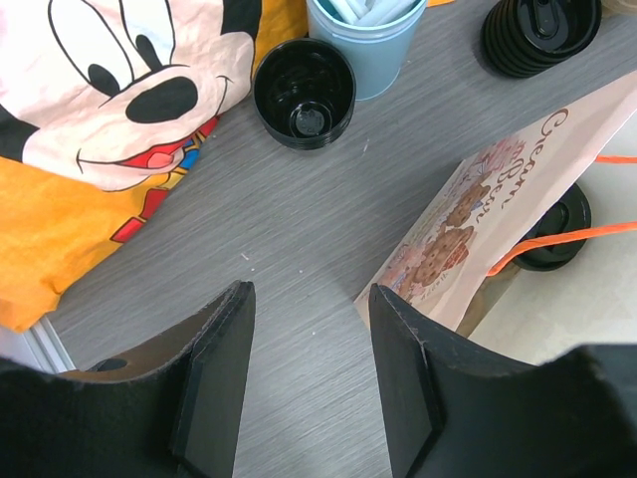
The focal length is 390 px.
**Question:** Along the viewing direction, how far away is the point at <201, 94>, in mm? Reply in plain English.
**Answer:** The point at <201, 94> has a depth from the camera of 370 millimeters.

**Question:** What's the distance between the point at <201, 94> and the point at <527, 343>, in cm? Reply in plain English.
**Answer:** distance from the point at <201, 94> to the point at <527, 343> is roughly 36.7 centimeters

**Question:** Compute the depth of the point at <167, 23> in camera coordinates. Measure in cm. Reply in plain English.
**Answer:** The distance from the camera to the point at <167, 23> is 31.7 centimeters.

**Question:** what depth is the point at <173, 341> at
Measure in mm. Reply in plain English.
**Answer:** The point at <173, 341> appears at a camera distance of 87 millimeters.

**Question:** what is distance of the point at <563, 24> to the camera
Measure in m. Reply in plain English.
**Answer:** The point at <563, 24> lies at roughly 0.391 meters from the camera.

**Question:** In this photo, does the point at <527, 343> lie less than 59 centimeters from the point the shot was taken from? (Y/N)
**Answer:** Y

